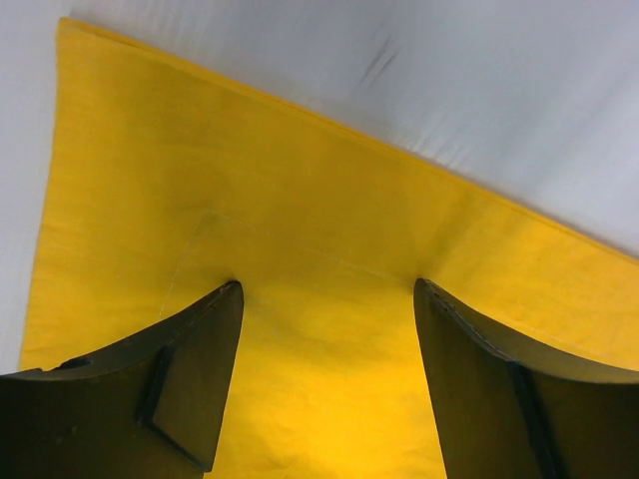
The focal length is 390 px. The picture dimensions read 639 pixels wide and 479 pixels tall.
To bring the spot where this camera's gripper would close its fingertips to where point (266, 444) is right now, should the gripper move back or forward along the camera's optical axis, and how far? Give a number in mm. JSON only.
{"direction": "forward", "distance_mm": 34}

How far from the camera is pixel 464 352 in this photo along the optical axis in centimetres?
9.4

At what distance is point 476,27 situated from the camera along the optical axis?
10.8 centimetres

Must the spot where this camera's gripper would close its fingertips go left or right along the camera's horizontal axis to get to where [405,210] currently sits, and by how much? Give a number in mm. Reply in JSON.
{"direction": "right", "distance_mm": 26}

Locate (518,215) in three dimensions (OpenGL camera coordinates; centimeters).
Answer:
(6.8, 0.9, -13.6)

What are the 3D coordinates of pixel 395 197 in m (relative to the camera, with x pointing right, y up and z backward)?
(0.024, 0.014, -0.130)

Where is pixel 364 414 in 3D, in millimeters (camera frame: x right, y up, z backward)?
(19, -80, -179)

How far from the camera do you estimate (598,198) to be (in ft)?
0.446

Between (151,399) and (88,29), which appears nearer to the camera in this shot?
(151,399)

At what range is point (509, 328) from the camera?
0.095 metres

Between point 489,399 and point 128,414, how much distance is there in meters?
0.069

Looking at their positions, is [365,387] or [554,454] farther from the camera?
[365,387]

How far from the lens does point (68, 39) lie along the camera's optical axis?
103mm

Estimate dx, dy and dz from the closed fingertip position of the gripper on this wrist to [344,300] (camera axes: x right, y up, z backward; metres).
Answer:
(0.007, -0.004, 0.001)

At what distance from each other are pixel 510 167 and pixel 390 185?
40mm

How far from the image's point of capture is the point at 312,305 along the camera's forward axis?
148 millimetres

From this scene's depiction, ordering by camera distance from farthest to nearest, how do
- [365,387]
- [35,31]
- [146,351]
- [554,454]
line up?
1. [365,387]
2. [35,31]
3. [146,351]
4. [554,454]

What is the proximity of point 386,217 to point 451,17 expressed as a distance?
0.201 feet

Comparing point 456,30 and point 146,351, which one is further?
point 456,30

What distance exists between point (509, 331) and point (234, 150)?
0.303ft

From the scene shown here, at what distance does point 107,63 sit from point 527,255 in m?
0.151

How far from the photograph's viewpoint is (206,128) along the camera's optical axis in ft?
0.384

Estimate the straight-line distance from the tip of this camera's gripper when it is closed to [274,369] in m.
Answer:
0.043

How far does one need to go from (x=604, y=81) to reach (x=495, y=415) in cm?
10.5

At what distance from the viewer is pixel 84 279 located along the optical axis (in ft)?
0.451

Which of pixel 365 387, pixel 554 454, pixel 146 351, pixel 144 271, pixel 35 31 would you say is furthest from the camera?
pixel 365 387

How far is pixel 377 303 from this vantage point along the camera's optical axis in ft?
0.493
